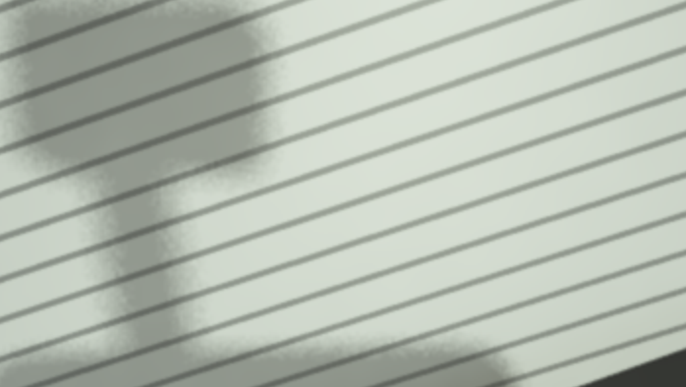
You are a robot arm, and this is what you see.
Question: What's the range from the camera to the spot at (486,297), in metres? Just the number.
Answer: 0.25

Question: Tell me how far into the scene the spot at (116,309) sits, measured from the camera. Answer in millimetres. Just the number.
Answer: 249

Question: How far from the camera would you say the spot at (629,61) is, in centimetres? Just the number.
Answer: 23

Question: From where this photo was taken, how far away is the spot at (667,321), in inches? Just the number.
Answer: 10

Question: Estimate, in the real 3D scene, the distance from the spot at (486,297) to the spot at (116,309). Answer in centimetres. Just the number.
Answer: 10

